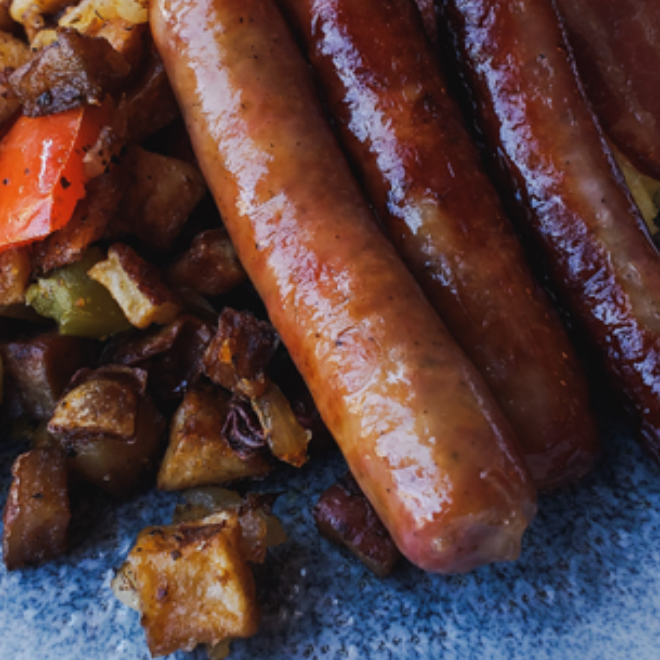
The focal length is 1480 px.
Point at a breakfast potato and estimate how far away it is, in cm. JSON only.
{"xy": [191, 585], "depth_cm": 19.0}
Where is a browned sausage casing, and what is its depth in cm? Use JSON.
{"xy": [330, 265], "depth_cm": 19.3}
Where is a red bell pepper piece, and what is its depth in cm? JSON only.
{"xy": [31, 182], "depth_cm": 21.3}
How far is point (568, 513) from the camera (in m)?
0.206
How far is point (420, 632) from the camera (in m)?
0.193
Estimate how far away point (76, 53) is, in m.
0.214
